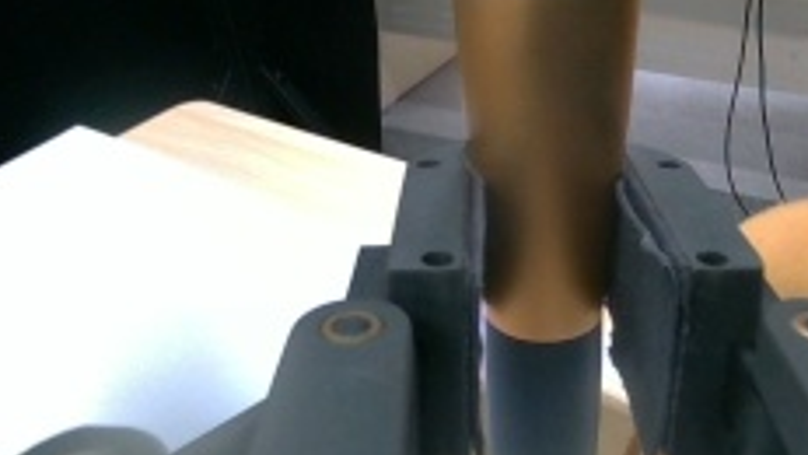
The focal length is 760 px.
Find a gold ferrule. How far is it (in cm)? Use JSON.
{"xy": [543, 40], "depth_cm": 7.4}
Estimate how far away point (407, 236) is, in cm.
7.1
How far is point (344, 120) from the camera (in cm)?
157.8
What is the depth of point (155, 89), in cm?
157.9
